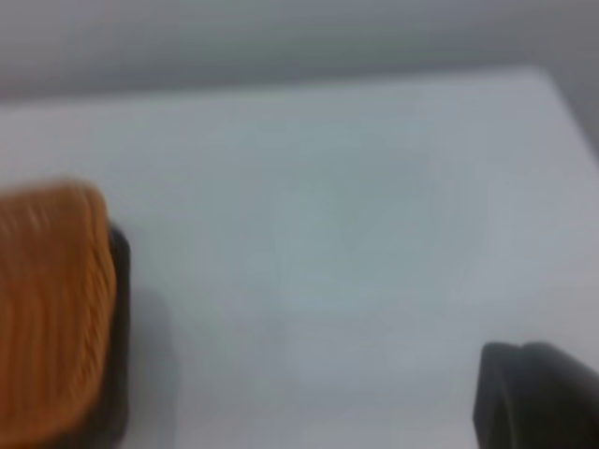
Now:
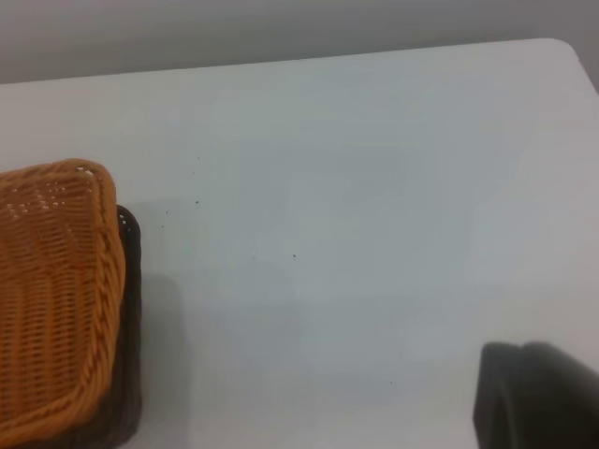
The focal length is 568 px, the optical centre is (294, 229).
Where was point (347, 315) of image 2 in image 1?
[330, 329]
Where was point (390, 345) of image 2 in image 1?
[371, 358]
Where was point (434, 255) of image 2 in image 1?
[414, 272]
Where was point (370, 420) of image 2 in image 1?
[350, 430]
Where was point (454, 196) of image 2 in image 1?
[433, 215]
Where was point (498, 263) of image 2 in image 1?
[474, 279]
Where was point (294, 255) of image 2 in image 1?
[279, 271]
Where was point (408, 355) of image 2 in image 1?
[388, 368]
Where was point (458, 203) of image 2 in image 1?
[437, 221]
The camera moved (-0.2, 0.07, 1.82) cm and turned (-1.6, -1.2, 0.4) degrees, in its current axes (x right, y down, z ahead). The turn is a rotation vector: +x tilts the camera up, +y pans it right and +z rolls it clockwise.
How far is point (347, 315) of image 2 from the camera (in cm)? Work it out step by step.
Match in image 1: (330, 329)
Lens distortion: small
With the camera's turn undone = (330, 329) rotated by (1.6, 1.2, -0.4) degrees = (342, 313)
Disparity in x = 342 - 347 = -5 px, too small to triangulate
Depth ≈ 44.1 cm
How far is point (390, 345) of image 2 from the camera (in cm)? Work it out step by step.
Match in image 1: (371, 358)
Lens distortion: small
With the camera's turn undone = (371, 358) rotated by (1.6, 1.2, -0.4) degrees = (384, 341)
Disparity in x = 384 - 390 = -6 px, too small to triangulate
Depth ≈ 42.4 cm
